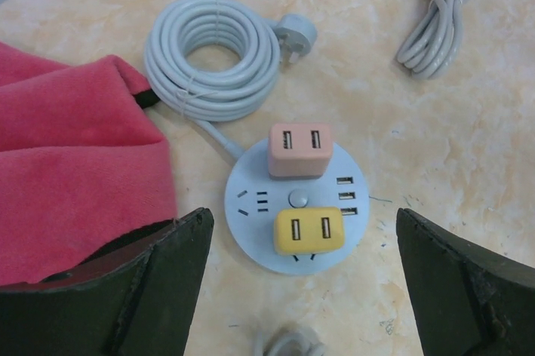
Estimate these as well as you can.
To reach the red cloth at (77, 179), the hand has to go left.
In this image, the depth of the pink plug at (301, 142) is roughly 20.5 cm.
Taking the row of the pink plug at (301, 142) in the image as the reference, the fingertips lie below it.
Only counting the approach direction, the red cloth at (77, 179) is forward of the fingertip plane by 6.0 cm.
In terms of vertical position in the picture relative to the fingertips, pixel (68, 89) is further up.
